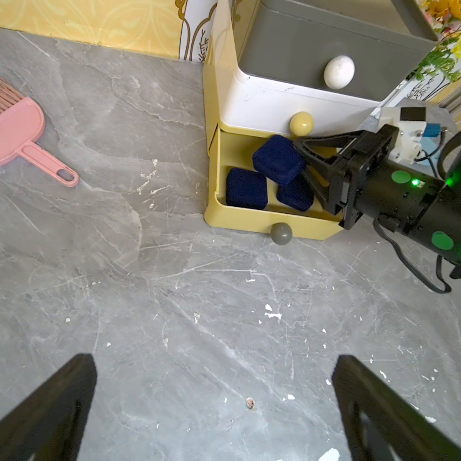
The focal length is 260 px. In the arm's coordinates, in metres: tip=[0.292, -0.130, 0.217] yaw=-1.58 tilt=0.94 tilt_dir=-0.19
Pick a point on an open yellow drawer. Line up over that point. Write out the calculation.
Open yellow drawer: pixel (238, 219)
Going straight down, the gripper lands at: (162, 360)
Gap right in the picture ≈ 0.085 m
Gap up in the picture ≈ 0.157 m
Picture right, in the arm's axes = (cos(yaw), sin(yaw)) = (cos(-1.58), sin(-1.58)) = (-0.009, -1.000)
Picture up, in the arm's axes = (-sin(yaw), cos(yaw)) = (1.000, -0.009)
Move = gap right * picture right + gap up * picture up = 0.085 * (-0.009, -1.000) + 0.157 * (1.000, -0.009) = (0.156, -0.086) m
Goal = tip + move = (0.292, -0.130) + (0.156, -0.086) = (0.448, -0.216) m
Distance to move = sqrt(0.156^2 + (-0.086)^2) = 0.178 m
Lined up before moving (within 0.02 m)? 0.178 >= 0.02, so no
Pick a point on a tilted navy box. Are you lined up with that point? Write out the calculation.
Tilted navy box: pixel (274, 155)
Going straight down, the gripper lands at: (162, 360)
Gap right in the picture ≈ 0.125 m
Gap up in the picture ≈ 0.233 m
Picture right, in the arm's axes = (cos(yaw), sin(yaw)) = (cos(-1.58), sin(-1.58)) = (-0.009, -1.000)
Picture up, in the arm's axes = (-sin(yaw), cos(yaw)) = (1.000, -0.009)
Move = gap right * picture right + gap up * picture up = 0.125 * (-0.009, -1.000) + 0.233 * (1.000, -0.009) = (0.232, -0.127) m
Goal = tip + move = (0.292, -0.130) + (0.232, -0.127) = (0.524, -0.257) m
Distance to move = sqrt(0.232^2 + (-0.127)^2) = 0.264 m
Lined up (within 0.02 m)? 0.264 >= 0.02, so no
